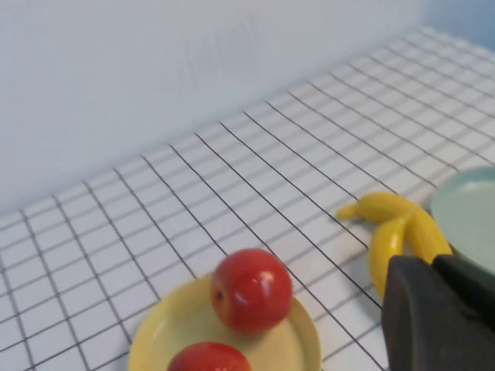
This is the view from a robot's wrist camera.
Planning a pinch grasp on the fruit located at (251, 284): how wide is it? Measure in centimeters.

around 8.0 cm

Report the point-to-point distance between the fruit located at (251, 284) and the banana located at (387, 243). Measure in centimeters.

around 16.4 cm

